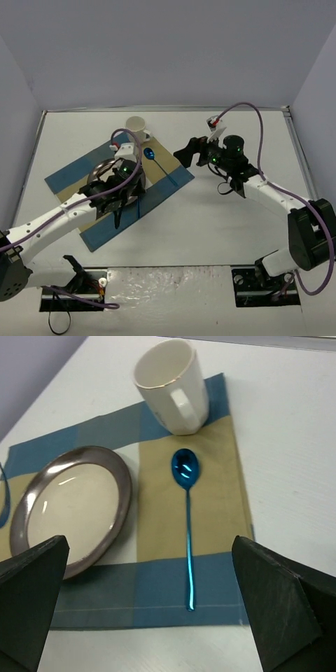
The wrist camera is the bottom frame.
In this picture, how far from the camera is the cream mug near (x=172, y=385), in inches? Looks like 12.7 in.
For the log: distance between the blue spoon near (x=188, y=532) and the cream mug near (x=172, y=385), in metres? Best guess: 0.178 m.
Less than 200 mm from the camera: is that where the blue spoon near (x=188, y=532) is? No
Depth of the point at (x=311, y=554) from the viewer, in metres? The camera is 0.294 m from the point at (x=311, y=554).
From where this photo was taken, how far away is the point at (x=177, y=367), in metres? 0.361 m from the camera.
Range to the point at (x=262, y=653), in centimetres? Depth: 11.1 cm.
